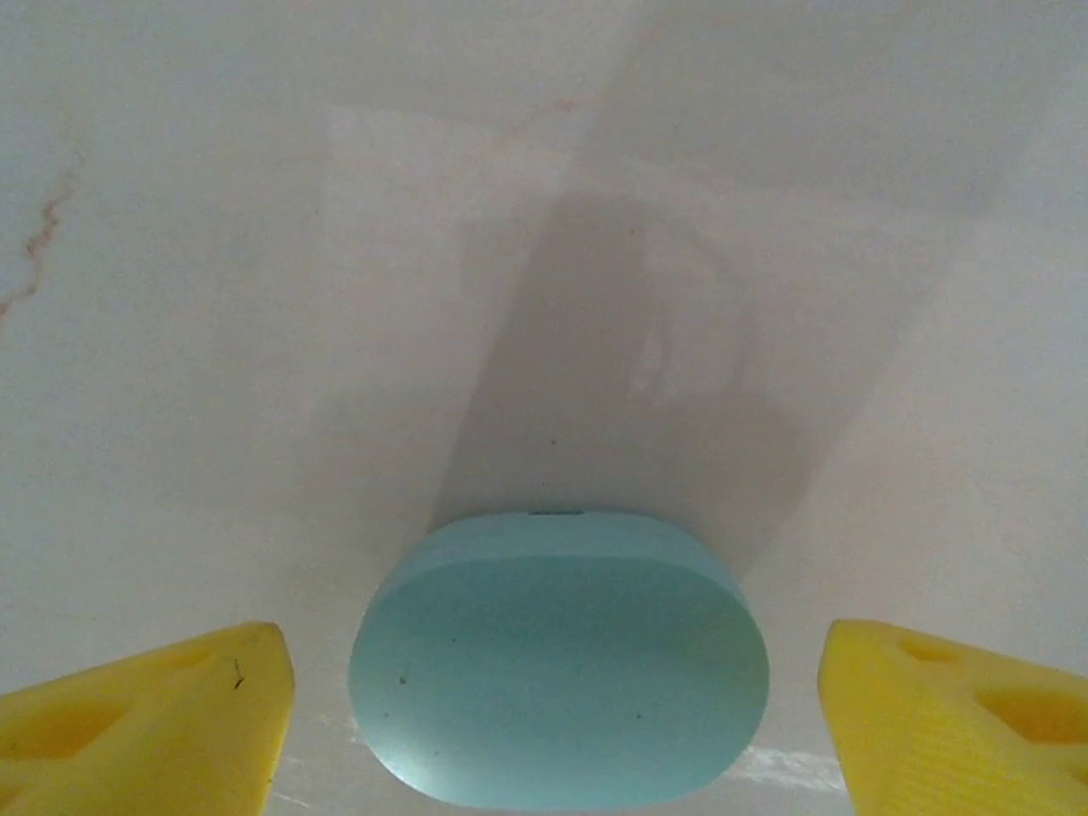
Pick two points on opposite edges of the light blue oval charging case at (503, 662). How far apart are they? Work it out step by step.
Physical size: about 5.7 cm
Opposite edges: (351, 662), (767, 662)
Size in the image = 767 - 351 = 416 px
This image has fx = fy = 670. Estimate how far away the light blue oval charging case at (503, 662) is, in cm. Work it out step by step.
Depth = focal length * physical size / size in the image = 670 * 5.7 / 416 = 9.2 cm
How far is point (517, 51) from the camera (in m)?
0.098
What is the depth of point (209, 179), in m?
0.101
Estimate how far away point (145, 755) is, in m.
0.062
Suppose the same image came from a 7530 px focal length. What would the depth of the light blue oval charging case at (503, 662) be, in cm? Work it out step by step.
Depth = focal length * physical size / size in the image = 7530 * 5.7 / 416 = 103.2 cm
